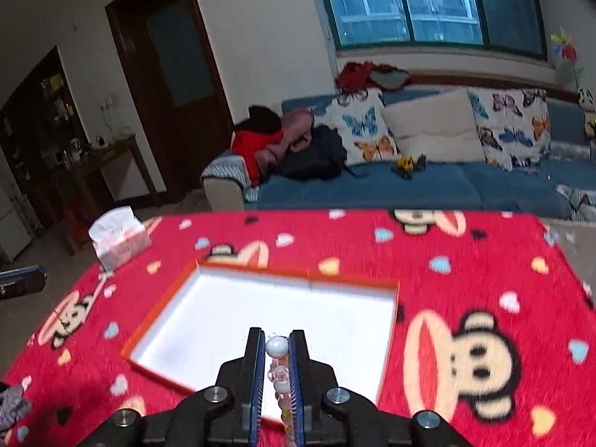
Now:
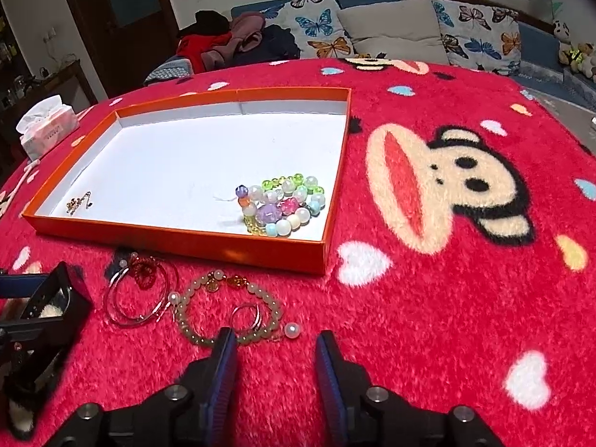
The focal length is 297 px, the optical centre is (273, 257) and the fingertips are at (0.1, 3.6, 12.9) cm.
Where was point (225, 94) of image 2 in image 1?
[298, 272]
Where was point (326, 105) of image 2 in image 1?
[379, 292]
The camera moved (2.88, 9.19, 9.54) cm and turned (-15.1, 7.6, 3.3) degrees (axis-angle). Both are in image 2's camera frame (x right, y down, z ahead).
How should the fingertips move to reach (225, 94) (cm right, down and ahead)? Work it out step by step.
Match in image 1: (298, 272)
Lens distortion: too large to triangulate
Depth ≈ 27.6 cm
Right of the camera ≈ -5.1 cm
Down from the camera ≈ -17.3 cm
Offset = (right, down, depth) - fingertips = (-5.1, -17.3, 27.6) - (0.1, 3.6, 12.9) = (-5.2, -20.9, 14.7) cm
If I closed now, would that point be between the fingertips? no
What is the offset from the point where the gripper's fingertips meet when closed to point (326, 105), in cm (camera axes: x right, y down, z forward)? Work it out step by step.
Match in image 1: (379, 292)
Lens distortion: too large to triangulate
Depth ≈ 25.6 cm
Right of the camera ≈ 5.1 cm
Down from the camera ≈ -14.7 cm
Offset = (right, down, depth) - fingertips = (5.1, -14.7, 25.6) - (0.1, 3.6, 12.9) = (5.0, -18.3, 12.7) cm
If I closed now, would that point be between the fingertips? no
